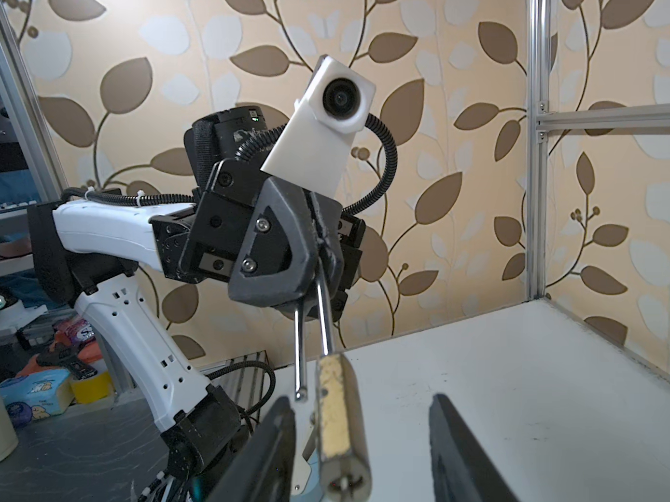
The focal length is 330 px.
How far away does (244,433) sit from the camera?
1.980ft

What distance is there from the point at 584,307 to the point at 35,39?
1205 millimetres

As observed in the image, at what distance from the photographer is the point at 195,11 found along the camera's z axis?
0.603 meters

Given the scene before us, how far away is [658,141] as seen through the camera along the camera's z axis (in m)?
0.485

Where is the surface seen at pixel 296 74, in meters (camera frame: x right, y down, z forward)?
(-0.075, -0.339, 0.653)

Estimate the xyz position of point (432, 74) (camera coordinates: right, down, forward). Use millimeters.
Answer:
(219, -368, 681)

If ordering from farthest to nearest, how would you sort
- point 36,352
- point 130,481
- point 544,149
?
1. point 36,352
2. point 544,149
3. point 130,481

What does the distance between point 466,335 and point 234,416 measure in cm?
50.8

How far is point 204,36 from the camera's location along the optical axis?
0.617 m

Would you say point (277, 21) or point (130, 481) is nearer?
point (130, 481)

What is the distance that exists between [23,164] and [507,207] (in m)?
1.112

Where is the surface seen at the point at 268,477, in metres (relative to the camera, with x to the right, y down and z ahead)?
(-0.014, 0.046, 0.076)

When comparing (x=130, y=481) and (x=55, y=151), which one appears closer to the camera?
(x=130, y=481)

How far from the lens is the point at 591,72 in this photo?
58.1 centimetres

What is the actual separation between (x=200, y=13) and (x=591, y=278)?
952 millimetres

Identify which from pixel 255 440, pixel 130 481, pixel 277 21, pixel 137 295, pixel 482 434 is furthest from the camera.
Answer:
pixel 277 21

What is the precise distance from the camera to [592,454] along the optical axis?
446 mm

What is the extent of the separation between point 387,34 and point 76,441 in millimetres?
956

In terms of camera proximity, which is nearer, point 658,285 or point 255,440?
point 255,440

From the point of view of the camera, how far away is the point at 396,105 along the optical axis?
0.693 m

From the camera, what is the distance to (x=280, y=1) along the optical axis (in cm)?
61.1

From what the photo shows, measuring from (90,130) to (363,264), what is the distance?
1.985 ft

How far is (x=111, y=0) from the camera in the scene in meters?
0.587
